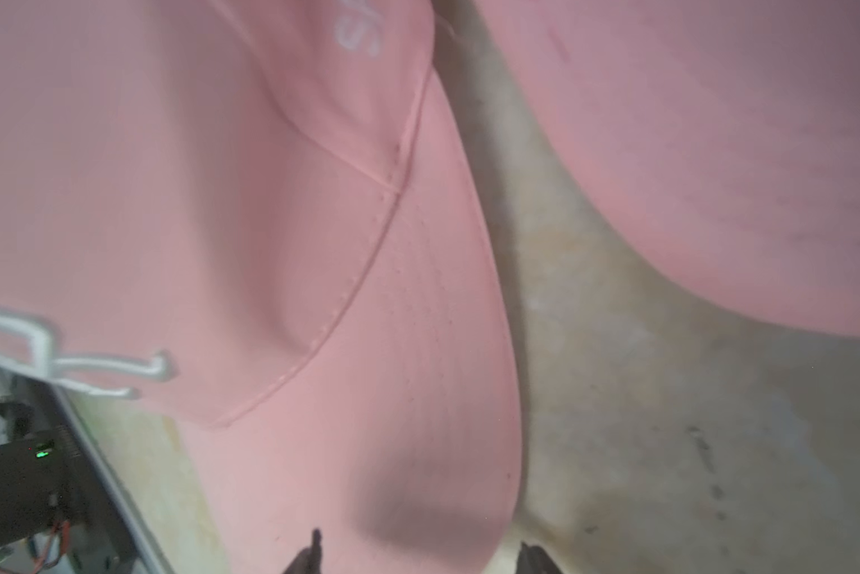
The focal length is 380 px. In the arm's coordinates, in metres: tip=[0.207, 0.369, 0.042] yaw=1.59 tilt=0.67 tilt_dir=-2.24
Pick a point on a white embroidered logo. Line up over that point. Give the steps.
White embroidered logo: pixel (357, 27)
Going straight down, the gripper lands at: (468, 510)
Error right in the picture ≈ -0.013 m
Error up in the picture ≈ 0.117 m
Picture right, in the arm's axes = (cos(yaw), sin(yaw)) = (cos(1.59), sin(1.59)) = (-0.019, 1.000)
Picture up, in the arm's axes = (-sin(yaw), cos(yaw)) = (-1.000, -0.019)
Move = error right × picture right + error up × picture up = -0.013 × (-0.019, 1.000) + 0.117 × (-1.000, -0.019) = (-0.117, -0.015) m
Target = tip + move = (0.207, 0.369) + (-0.117, -0.015) = (0.090, 0.354) m
Length of the move = √((-0.117)² + (-0.015)²) = 0.118 m
Already lined up (within 0.02 m)? 0.118 ≥ 0.02, so no
